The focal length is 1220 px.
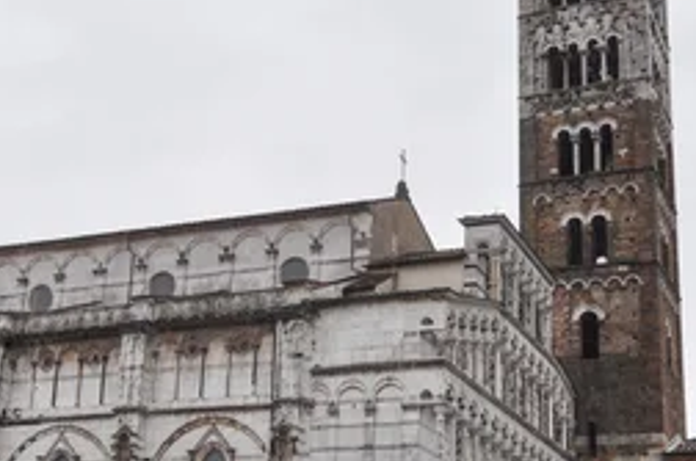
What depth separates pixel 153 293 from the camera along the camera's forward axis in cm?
4318

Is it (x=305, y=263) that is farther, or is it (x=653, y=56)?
(x=653, y=56)

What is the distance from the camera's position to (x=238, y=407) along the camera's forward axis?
37.1 meters

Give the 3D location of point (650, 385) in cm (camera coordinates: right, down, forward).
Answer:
(1148, 593, 4741)

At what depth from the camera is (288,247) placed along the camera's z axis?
139ft

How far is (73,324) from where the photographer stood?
131 feet

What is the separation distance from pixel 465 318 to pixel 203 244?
1151 cm

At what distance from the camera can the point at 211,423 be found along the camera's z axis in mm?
37242

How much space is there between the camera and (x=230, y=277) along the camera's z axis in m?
42.9

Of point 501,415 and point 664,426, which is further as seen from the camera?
point 664,426

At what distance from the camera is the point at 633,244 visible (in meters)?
49.4

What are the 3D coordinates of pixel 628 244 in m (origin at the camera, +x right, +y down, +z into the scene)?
(11.06, 0.59, 49.49)

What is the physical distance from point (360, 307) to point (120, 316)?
8391mm

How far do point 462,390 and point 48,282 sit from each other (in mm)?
18121

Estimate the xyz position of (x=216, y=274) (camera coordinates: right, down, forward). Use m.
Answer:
(-4.67, 1.58, 43.18)

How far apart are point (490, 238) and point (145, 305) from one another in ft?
37.1

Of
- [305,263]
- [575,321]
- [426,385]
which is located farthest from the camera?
[575,321]

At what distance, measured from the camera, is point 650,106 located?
51.5m

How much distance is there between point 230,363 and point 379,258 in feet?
20.7

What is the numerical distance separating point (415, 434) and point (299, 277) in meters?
9.11

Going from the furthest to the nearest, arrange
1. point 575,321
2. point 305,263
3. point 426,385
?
point 575,321
point 305,263
point 426,385

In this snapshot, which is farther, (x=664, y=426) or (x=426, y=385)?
(x=664, y=426)

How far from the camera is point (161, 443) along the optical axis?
37.7m
